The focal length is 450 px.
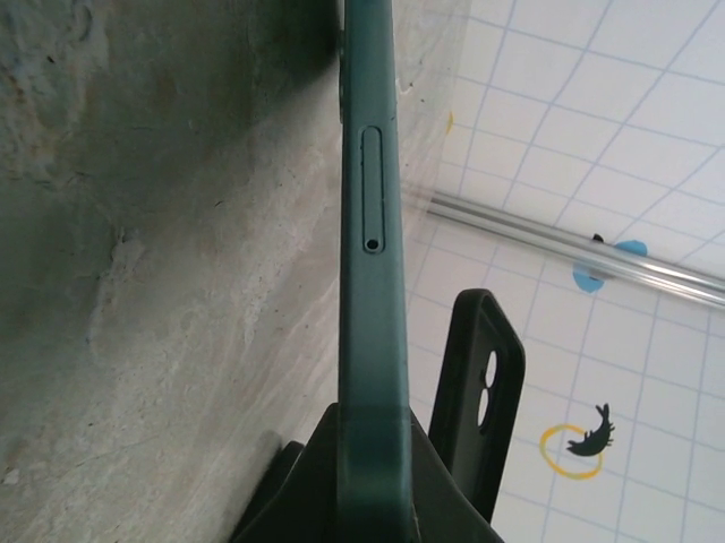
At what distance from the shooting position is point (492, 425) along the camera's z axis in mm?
198

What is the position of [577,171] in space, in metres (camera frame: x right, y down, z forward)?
(0.275, -0.130, 0.562)

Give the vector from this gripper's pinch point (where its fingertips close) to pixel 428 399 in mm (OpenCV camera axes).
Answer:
(93, 143, 522)

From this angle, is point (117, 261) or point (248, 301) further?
point (248, 301)

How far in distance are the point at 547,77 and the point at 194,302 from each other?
1.543ft

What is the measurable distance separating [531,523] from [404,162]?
19.21 inches

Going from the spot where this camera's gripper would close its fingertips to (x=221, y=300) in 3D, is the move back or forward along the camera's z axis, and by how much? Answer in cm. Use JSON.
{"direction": "forward", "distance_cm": 3.7}

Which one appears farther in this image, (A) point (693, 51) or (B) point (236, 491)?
(A) point (693, 51)

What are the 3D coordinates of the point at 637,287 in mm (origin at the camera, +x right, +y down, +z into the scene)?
(419, 22, 668)

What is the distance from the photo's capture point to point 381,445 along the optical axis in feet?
0.20

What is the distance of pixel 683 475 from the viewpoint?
1.867 feet

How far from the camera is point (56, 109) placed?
0.06 meters

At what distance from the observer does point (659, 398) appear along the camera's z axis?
23.86 inches

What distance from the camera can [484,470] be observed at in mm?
194

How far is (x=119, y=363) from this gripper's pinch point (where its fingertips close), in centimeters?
5.6

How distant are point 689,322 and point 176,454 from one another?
74.1 centimetres

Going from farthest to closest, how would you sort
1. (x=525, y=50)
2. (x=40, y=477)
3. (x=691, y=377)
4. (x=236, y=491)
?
(x=691, y=377) → (x=525, y=50) → (x=236, y=491) → (x=40, y=477)

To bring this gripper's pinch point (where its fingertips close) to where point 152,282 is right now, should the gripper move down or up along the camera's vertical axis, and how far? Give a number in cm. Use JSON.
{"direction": "up", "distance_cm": 3.1}

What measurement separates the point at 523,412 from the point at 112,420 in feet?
1.97

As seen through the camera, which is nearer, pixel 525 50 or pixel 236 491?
pixel 236 491

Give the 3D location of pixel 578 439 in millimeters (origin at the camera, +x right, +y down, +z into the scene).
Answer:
(291, 223, 591)

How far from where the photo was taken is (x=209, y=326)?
0.426ft

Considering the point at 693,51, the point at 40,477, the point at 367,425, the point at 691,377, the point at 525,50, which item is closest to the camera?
the point at 367,425

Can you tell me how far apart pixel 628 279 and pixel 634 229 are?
0.09 meters

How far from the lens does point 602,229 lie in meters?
0.64

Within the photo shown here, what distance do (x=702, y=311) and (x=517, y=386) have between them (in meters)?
0.62

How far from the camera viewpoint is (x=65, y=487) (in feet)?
0.30
